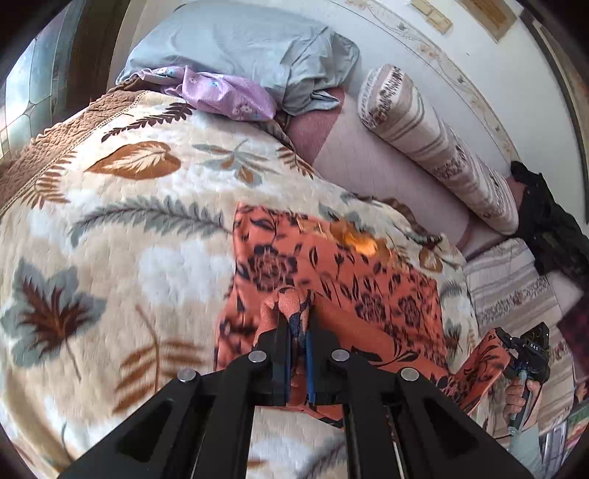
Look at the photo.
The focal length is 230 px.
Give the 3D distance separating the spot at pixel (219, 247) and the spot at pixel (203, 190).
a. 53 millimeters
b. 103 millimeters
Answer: b
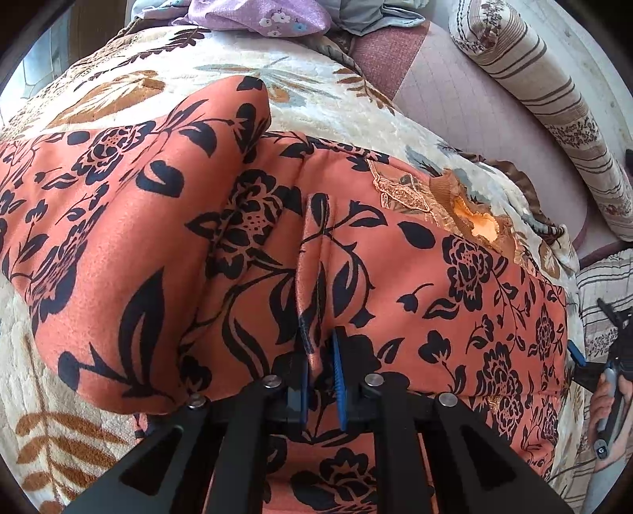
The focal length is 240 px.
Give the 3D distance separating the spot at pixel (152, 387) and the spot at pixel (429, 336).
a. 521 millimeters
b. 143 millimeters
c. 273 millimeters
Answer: b
